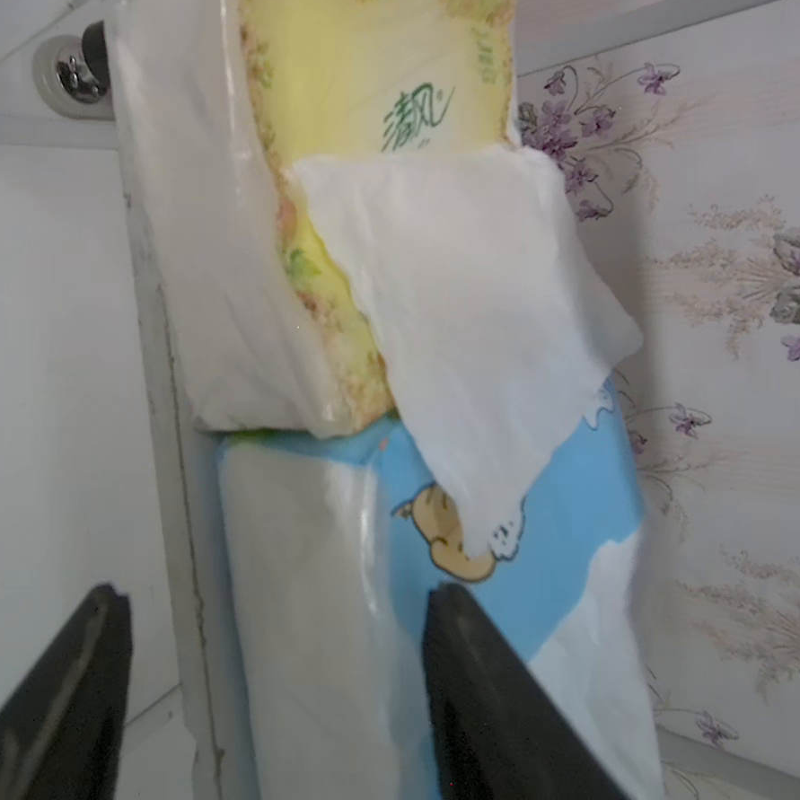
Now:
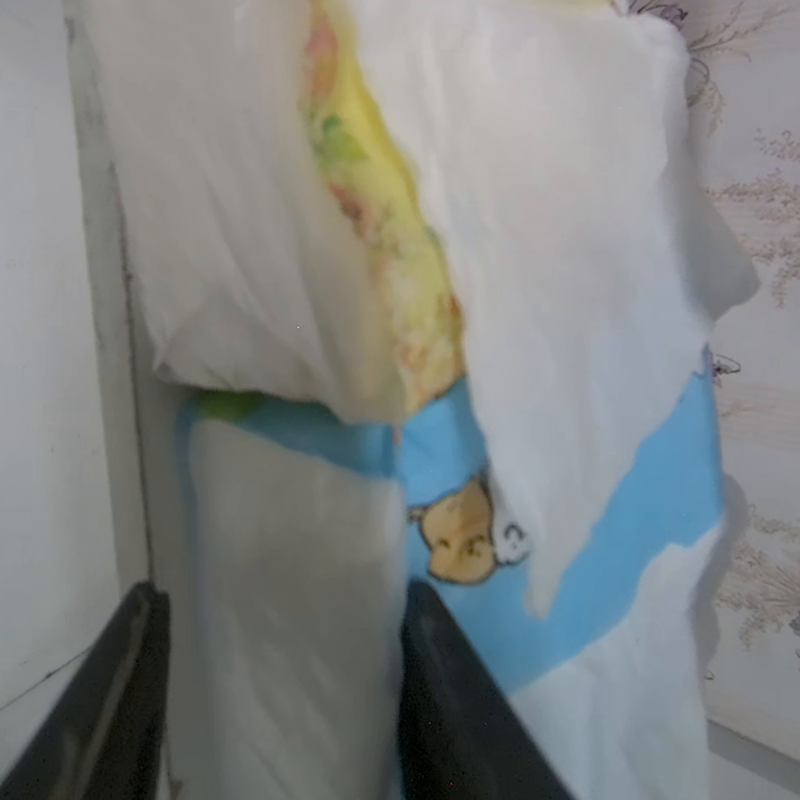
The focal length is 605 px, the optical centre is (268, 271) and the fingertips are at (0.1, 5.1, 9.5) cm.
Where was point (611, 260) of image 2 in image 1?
[518, 323]
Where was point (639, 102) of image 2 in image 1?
[528, 210]
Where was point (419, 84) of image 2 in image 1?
[353, 222]
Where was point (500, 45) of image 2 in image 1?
[411, 187]
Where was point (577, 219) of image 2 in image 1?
[482, 299]
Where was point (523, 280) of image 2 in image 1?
[437, 345]
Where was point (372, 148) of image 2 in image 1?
[322, 266]
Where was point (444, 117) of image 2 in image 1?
[372, 239]
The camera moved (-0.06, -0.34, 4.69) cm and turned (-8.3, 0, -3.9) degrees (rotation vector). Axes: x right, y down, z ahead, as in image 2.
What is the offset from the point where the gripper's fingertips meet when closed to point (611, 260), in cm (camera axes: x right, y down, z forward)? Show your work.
In image 1: (518, 323)
Lens distortion: small
Without the rotation = (518, 323) rotated by (8.3, 0, 3.9) degrees = (516, 252)
Parallax in x = 516 - 611 = -95 px
Pixels from centre = 516 - 268 = 248 px
Depth = (focal length · move right - pixels from centre · move ahead) / parallax = (605 · (-0.06) - 248 · 4.69) / (-95) = (-36.3 - 1163.12) / (-95) = -1199.42 / (-95) = 12.6 cm
Right of the camera = (x - centre x) · depth / focal length = (611 - 268) · 12.6 / 605 = 7.1 cm
Down from the camera = (y - centre y) · depth / focal length = (260 - 271) · 12.6 / 605 = -0.2 cm
From the fingertips = (right, down, depth) - fingertips = (7.1, -0.2, 12.6) - (0.1, 5.1, 9.5) = (7.0, -5.3, 3.1) cm
If I closed now, would that point be between the fingertips? no
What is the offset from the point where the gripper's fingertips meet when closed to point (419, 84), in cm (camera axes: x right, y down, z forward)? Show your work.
In image 1: (353, 222)
Lens distortion: small
Without the rotation = (353, 222) rotated by (8.3, 0, 3.9) degrees = (361, 138)
Parallax in x = 361 - 419 = -58 px
Pixels from centre = 361 - 268 = 93 px
Depth = (focal length · move right - pixels from centre · move ahead) / parallax = (605 · (-0.06) - 93 · 4.69) / (-58) = (-36.3 - 436.17) / (-58) = -472.47 / (-58) = 8.1 cm
Right of the camera ≈ 2.0 cm
Down from the camera ≈ -2.3 cm
From the fingertips = (right, down, depth) - fingertips = (2.0, -2.3, 8.1) - (0.1, 5.1, 9.5) = (1.9, -7.4, -1.4) cm
If I closed now, would that point be between the fingertips? no
